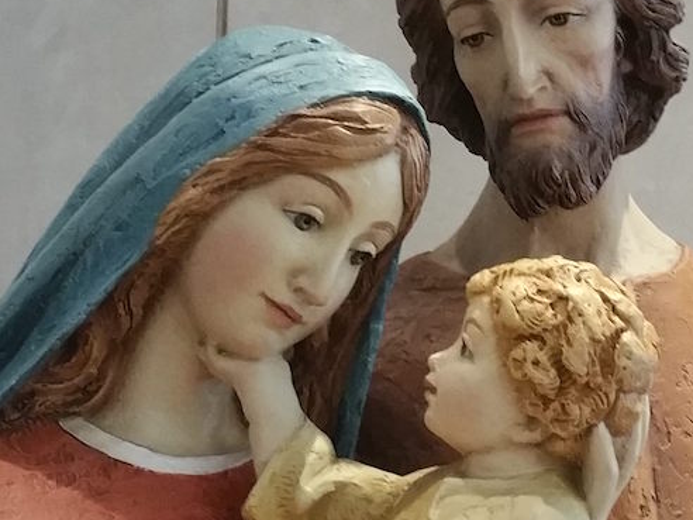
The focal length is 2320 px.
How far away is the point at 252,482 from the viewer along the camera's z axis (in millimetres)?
1672

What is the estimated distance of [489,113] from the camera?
1907 millimetres

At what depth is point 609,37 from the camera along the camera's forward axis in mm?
1904

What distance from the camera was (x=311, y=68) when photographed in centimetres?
162

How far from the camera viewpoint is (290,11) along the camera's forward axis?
257 centimetres

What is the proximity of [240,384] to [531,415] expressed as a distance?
218 millimetres

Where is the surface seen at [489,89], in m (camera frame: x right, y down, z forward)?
(0.12, -0.14, 1.91)

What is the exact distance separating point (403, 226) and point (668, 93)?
16.4 inches

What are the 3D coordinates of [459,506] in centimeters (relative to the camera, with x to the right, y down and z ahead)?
(8, 16, 153)

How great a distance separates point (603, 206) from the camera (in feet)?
6.47

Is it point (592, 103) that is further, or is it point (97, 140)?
point (97, 140)

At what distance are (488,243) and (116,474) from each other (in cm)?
50

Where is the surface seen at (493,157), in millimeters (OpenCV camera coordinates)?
(122, -85, 1915)

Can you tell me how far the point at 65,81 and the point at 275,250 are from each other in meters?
0.95

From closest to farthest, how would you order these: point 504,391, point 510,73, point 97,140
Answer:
1. point 504,391
2. point 510,73
3. point 97,140

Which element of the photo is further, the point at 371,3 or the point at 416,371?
the point at 371,3

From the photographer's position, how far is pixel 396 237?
1.67 m

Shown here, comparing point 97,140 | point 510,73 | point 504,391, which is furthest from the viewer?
point 97,140

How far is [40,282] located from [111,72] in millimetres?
892

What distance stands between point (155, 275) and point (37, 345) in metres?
0.10

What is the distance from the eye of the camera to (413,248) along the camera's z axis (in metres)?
2.54

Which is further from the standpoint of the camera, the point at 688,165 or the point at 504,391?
the point at 688,165

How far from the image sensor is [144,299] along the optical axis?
1642 millimetres
